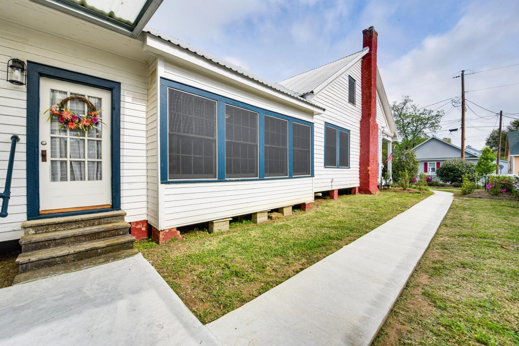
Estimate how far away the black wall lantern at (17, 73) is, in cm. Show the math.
Opposite edges: (16, 58), (16, 85)
Real span ≈ 35.7 cm
Span in the image = 85 - 58 = 27 px
Focal length ≈ 200 px
Depth = focal length × real span / span in the image = 200 × 35.7 / 27 = 264.4 cm
